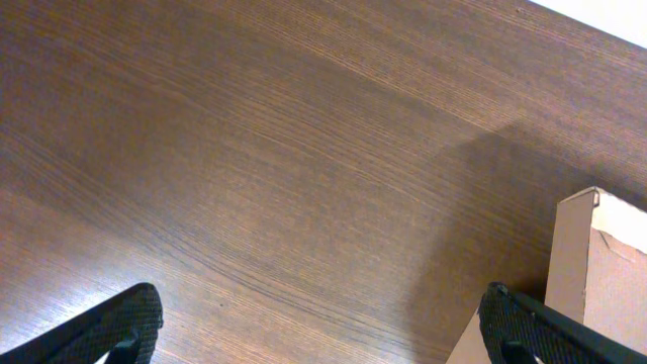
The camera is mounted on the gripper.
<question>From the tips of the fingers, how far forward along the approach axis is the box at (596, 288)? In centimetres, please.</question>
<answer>around 14.9 centimeters</answer>
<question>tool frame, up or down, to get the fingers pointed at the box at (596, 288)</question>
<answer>down</answer>
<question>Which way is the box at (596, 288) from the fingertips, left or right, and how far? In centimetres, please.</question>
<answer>24.4 centimeters to the right</answer>
